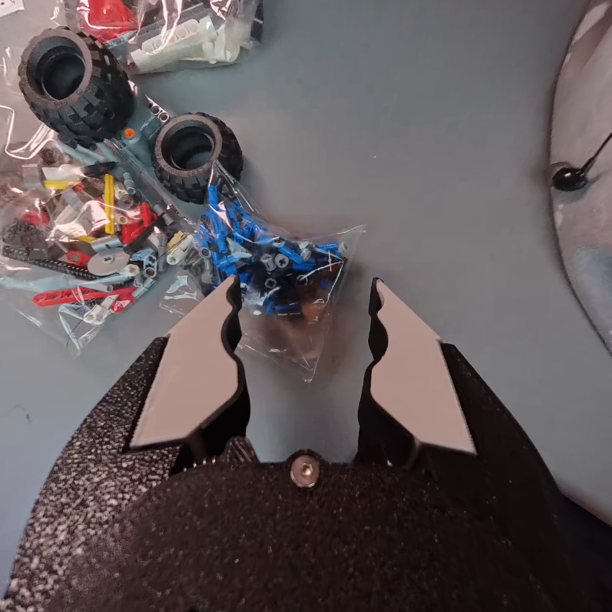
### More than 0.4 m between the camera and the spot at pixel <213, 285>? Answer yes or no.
no

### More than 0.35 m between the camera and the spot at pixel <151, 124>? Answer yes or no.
no

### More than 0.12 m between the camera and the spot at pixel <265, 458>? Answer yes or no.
yes

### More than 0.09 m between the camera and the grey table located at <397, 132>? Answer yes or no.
yes

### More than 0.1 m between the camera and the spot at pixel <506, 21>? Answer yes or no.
yes

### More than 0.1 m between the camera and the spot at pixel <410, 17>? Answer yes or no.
yes

